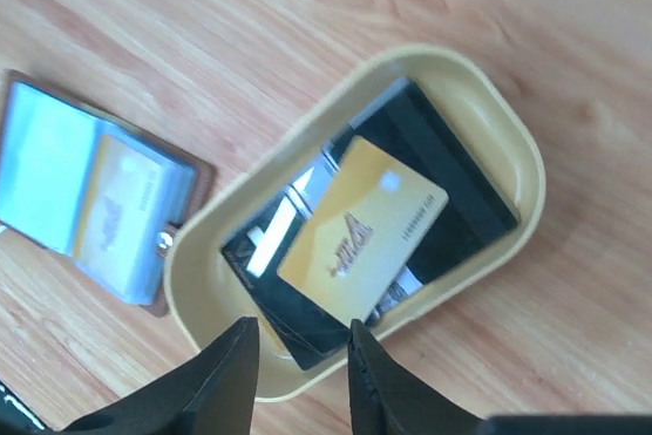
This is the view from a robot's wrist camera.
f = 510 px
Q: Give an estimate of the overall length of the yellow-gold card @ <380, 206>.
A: About 8.5 cm
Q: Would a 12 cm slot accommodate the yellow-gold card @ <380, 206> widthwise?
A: Yes
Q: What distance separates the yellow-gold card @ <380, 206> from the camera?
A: About 25.0 cm
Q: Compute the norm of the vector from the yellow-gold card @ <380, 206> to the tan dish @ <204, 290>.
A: About 11.1 cm
